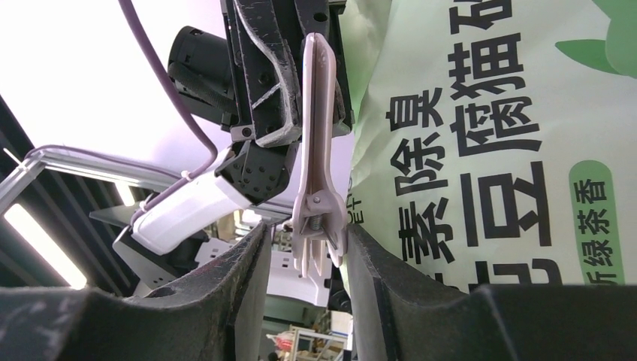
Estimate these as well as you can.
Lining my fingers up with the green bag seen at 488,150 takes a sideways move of 6.5 centimetres to the right.
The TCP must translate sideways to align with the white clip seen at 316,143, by 0.3 centimetres to the right.
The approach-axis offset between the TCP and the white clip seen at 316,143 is 1.3 centimetres.
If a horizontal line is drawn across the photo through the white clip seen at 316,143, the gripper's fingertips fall below it.
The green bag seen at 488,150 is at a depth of 11.7 centimetres.
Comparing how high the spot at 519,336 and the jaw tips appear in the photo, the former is lower.
